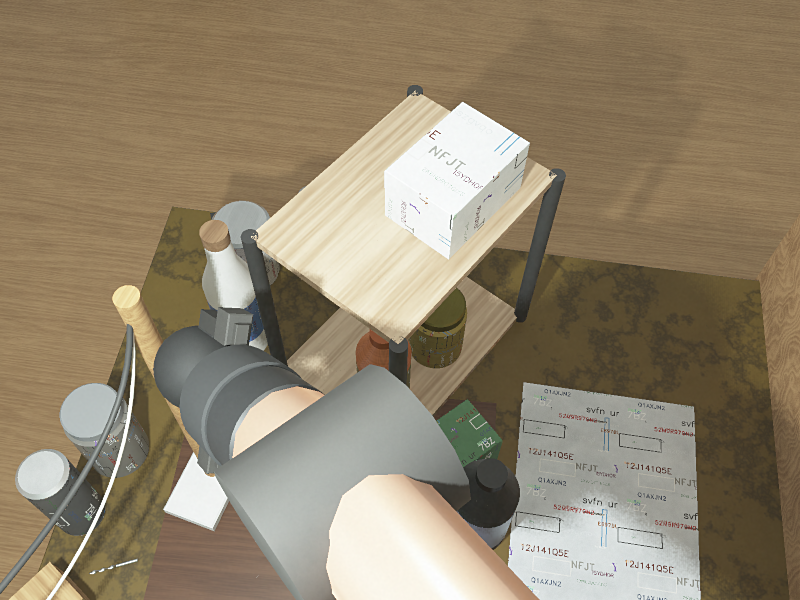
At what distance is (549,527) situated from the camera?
0.947 metres

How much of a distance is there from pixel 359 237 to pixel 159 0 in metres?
1.936

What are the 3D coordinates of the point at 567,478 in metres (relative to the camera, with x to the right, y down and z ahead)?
(0.196, 0.209, 0.978)

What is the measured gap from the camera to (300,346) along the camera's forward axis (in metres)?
1.066

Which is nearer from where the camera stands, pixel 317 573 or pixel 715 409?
pixel 317 573

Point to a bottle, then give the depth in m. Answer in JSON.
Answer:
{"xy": [490, 499], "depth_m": 0.817}

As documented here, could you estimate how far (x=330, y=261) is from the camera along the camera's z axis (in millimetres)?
790

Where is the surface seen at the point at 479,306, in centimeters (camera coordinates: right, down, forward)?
(10.3, 0.8, 108.7)

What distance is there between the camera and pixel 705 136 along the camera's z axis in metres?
2.180

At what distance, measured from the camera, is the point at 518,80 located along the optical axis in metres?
2.279

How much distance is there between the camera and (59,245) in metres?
1.974

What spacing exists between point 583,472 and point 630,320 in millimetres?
224

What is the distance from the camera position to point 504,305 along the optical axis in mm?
1088

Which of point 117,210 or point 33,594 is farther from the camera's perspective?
point 117,210

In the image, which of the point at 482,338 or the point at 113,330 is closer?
the point at 482,338

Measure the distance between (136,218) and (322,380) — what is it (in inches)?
45.92

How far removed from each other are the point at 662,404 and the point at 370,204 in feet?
1.522

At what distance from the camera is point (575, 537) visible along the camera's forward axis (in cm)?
94.2
